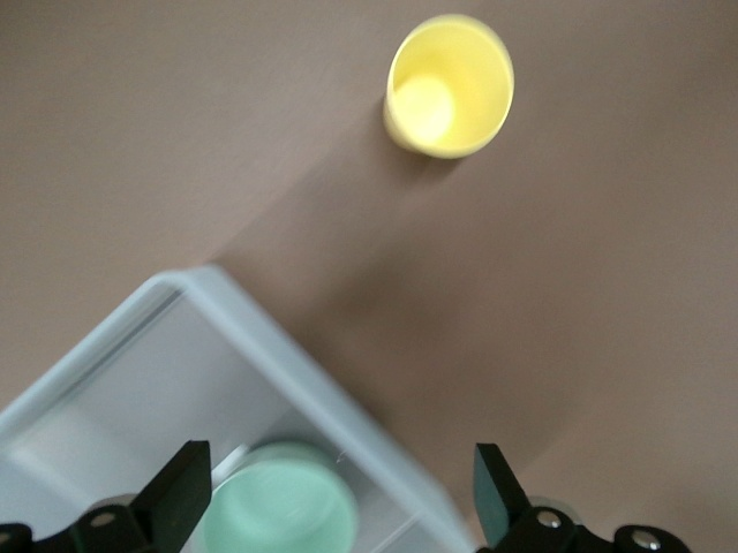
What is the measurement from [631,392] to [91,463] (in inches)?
18.97

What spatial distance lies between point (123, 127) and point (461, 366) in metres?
0.326

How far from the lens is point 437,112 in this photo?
34.4cm

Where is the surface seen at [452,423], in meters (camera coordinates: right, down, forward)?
(0.072, 0.128, 0.403)

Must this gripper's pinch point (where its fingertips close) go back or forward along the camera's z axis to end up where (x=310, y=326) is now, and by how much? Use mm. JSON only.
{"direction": "forward", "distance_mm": 202}

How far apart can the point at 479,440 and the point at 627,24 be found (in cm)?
37.2

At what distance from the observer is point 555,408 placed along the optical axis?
0.414 m

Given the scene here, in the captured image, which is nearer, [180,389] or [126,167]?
[126,167]

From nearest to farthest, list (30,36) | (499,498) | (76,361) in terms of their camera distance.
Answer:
1. (499,498)
2. (76,361)
3. (30,36)

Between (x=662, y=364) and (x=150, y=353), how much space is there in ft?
1.500

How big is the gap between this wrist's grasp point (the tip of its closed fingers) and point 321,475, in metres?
0.242

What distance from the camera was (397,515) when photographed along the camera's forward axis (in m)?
0.412

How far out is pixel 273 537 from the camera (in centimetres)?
39.9

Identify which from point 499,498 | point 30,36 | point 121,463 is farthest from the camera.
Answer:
point 121,463

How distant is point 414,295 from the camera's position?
374mm

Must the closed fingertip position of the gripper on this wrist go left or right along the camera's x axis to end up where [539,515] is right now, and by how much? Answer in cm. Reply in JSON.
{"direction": "right", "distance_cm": 5.0}

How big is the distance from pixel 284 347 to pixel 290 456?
0.309 feet

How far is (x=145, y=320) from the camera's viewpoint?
0.343 m

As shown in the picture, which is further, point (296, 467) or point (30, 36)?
point (296, 467)

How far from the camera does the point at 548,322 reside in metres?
0.396

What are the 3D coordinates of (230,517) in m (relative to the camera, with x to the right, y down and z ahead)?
(-0.125, 0.207, 0.388)

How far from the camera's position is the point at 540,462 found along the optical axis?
424mm

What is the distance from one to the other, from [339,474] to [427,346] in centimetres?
13.8

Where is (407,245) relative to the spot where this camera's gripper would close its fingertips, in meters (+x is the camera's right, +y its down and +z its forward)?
(0.039, -0.091, 0.200)

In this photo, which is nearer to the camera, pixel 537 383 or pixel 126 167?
pixel 126 167

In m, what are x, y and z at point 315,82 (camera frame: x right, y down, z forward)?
(-0.042, -0.148, 0.330)

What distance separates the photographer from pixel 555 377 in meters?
0.407
